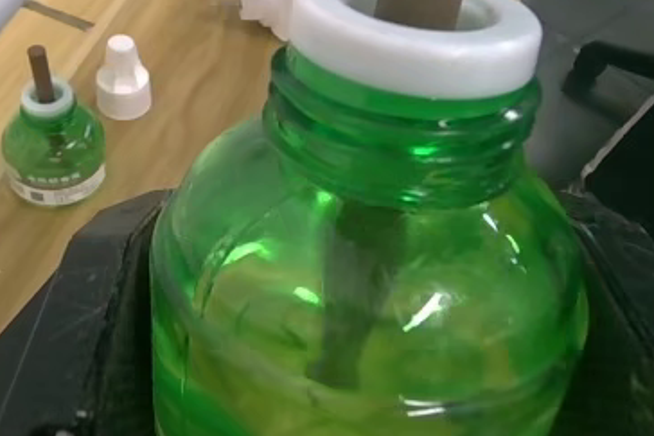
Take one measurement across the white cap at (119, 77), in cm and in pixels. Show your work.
True size ≈ 2.8 cm
Endpoints: (96, 77), (148, 77)
Apparent size = 148 - 96 = 52 px
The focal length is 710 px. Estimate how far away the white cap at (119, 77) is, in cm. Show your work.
Distance from the camera = focal length × true size / apparent size = 710 × 2.8 / 52 = 38.2 cm
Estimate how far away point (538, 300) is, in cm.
6.7
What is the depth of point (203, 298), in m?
0.067
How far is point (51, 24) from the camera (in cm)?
43.8
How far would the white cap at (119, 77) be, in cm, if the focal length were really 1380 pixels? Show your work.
Distance from the camera = focal length × true size / apparent size = 1380 × 2.8 / 52 = 74.3 cm
